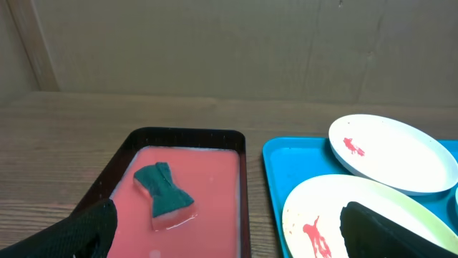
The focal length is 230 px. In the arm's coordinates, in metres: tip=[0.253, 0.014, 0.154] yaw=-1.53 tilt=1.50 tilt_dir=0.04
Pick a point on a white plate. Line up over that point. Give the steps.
White plate: at (390, 150)
Where the gripper would land: below the image
Error right in the image ≈ 0.284 m
Error up in the image ≈ 0.265 m
Image right, in the arm's axes = (cos(yaw), sin(yaw)) = (cos(-1.53), sin(-1.53)) = (0.041, -0.999)
Image up, in the arm's axes = (-sin(yaw), cos(yaw)) = (0.999, 0.041)
Move = error right × image right + error up × image up = 0.284 × (0.041, -0.999) + 0.265 × (0.999, 0.041) = (0.276, -0.273) m
Target = tip + move = (0.253, 0.014) + (0.276, -0.273) = (0.529, -0.259) m
Length of the move = √(0.276² + (-0.273)²) = 0.388 m
Lined up before moving (within 0.02 m)? 0.388 ≥ 0.02, so no
